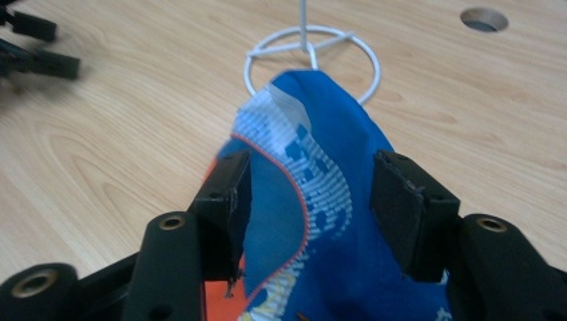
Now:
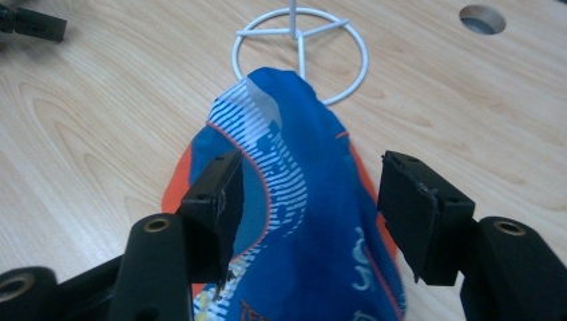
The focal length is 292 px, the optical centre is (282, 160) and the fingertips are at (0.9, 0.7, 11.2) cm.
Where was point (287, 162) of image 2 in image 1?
[320, 163]
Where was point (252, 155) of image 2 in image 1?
[282, 163]
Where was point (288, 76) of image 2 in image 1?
[315, 76]
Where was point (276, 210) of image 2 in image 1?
[314, 218]
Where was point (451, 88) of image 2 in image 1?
[468, 85]
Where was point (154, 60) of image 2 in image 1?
[167, 88]
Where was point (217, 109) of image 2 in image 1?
[241, 119]
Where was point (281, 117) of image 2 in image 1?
[309, 118]
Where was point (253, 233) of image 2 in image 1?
[293, 245]
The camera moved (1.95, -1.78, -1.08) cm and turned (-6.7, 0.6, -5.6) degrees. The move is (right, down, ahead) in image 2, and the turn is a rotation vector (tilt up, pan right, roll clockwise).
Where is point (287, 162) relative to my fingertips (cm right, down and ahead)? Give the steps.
Match in image 1: (320, 163)
Lens distortion: small
Corrected for the turn = (320, 163) rotated by (6.7, -0.6, 5.6) degrees = (318, 132)
Disparity in x = 318 - 287 = 31 px
Pixels from centre = 318 - 282 = 36 px
Depth = (focal length * move right - pixels from centre * move ahead) / disparity = (292 * 1.95 - 36 * (-1.08)) / 31 = (569.4 - (-38.88)) / 31 = 608.28 / 31 = 19.6 cm
Right of the camera = (x - centre x) * depth / focal length = (287 - 282) * 19.6 / 292 = 0.3 cm
Down from the camera = (y - centre y) * depth / focal length = (162 - 160) * 19.6 / 292 = 0.1 cm
From the fingertips = (right, down, depth) - fingertips = (0.3, 0.1, 19.6) - (0.9, 0.7, 11.2) = (-0.6, -0.6, 8.4) cm
Is that point where the fingertips would close? no
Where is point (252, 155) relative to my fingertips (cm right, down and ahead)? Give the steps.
Match in image 1: (282, 163)
Lens distortion: small
Corrected for the turn = (282, 163) rotated by (6.7, -0.6, 5.6) degrees = (280, 129)
Disparity in x = 280 - 252 = 28 px
Pixels from centre = 280 - 282 = -2 px
Depth = (focal length * move right - pixels from centre * move ahead) / disparity = (292 * 1.95 - (-2) * (-1.08)) / 28 = (569.4 - 2.16) / 28 = 567.24 / 28 = 20.3 cm
Right of the camera = (x - centre x) * depth / focal length = (252 - 282) * 20.3 / 292 = -2.1 cm
Down from the camera = (y - centre y) * depth / focal length = (155 - 160) * 20.3 / 292 = -0.3 cm
From the fingertips = (right, down, depth) - fingertips = (-2.1, -0.3, 20.3) - (0.9, 0.7, 11.2) = (-3.0, -1.0, 9.1) cm
Is that point where the fingertips would close? no
